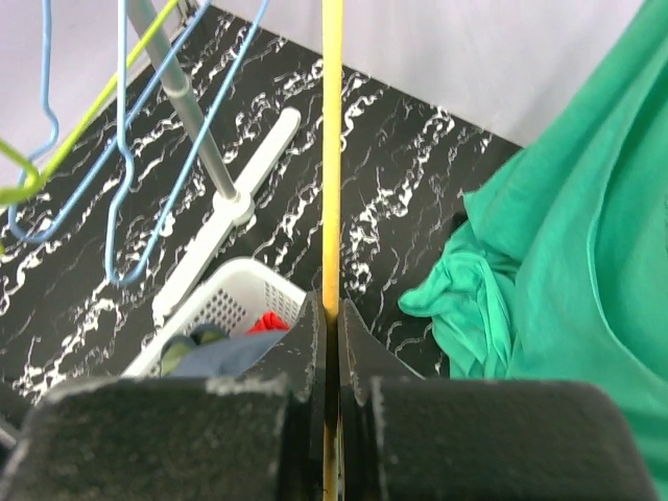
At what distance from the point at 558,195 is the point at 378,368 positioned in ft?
1.14

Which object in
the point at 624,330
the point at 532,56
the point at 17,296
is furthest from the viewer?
the point at 17,296

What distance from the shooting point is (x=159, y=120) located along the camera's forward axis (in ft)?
2.26

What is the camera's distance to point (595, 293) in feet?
0.97

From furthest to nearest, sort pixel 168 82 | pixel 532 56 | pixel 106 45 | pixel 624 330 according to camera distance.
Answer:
pixel 106 45
pixel 532 56
pixel 168 82
pixel 624 330

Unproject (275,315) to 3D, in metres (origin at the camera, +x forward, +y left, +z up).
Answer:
(0.544, 0.084, -0.081)

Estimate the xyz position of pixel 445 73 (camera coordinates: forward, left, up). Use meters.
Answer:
(0.626, -0.165, 0.279)

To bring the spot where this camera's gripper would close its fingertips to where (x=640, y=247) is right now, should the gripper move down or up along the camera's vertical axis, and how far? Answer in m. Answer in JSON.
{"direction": "up", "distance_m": 0.024}

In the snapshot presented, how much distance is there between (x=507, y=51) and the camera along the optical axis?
53.9 centimetres

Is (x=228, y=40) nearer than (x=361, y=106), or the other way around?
(x=361, y=106)

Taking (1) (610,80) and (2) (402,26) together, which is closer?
(1) (610,80)

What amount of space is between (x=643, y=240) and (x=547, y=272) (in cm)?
10.8

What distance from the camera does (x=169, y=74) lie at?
0.36m

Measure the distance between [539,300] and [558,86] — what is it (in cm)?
31.9

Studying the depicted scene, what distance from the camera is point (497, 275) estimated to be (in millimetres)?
519

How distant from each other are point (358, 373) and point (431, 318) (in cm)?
50.4

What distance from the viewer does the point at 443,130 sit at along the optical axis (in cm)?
67.5

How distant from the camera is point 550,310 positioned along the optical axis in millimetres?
381

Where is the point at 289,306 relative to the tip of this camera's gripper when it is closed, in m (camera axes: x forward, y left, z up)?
(0.348, 0.057, -0.043)

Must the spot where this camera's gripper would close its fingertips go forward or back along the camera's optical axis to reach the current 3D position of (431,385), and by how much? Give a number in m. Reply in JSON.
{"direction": "back", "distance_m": 0.115}

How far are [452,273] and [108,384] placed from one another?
1.712 ft

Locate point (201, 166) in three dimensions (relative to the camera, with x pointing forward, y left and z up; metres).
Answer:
(0.655, 0.219, 0.142)

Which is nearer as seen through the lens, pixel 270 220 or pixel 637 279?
pixel 637 279

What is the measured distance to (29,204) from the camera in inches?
25.01

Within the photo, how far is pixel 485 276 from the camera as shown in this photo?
20.10 inches

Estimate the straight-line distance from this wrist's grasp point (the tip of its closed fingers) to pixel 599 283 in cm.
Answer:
26.9
